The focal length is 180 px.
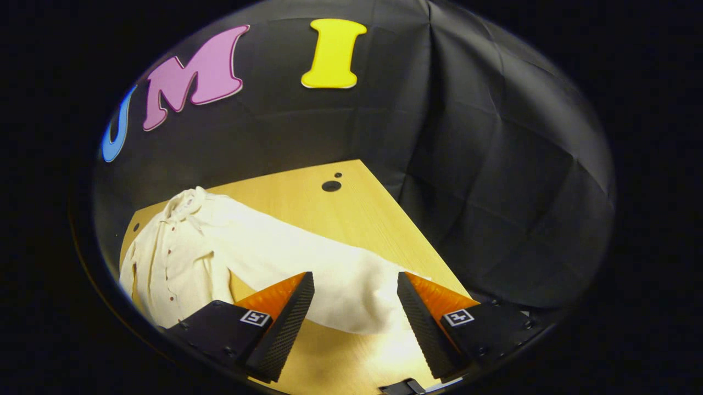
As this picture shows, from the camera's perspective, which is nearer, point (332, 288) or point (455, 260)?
point (332, 288)

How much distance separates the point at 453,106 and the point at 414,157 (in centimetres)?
31.8

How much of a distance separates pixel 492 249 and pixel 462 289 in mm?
417

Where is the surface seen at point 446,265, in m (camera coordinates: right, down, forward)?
(0.177, 0.138, 0.282)

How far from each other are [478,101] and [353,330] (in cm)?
73.4

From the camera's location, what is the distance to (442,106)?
0.494 meters

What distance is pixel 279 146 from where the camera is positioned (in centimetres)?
49.1

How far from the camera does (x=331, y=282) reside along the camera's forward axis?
0.833 feet

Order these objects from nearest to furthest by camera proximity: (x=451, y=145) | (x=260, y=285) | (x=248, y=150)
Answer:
1. (x=260, y=285)
2. (x=248, y=150)
3. (x=451, y=145)

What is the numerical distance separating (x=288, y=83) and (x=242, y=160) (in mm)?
301

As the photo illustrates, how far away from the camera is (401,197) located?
2.880 ft

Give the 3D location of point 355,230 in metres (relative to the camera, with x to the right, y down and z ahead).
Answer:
(0.004, 0.067, 0.362)

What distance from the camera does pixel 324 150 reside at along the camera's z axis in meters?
0.576

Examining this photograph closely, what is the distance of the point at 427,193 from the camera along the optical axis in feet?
2.363

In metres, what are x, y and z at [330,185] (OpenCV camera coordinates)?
(-0.065, -0.056, 0.507)

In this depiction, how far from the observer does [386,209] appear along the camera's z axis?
421mm

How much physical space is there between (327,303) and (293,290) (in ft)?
0.511

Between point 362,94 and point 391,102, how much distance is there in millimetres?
118

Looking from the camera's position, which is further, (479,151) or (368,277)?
(479,151)

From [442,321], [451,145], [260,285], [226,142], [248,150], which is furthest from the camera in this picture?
[451,145]

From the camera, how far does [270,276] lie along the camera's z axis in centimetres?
25.6

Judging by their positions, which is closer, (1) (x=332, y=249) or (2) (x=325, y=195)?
(1) (x=332, y=249)

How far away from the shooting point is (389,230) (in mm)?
366
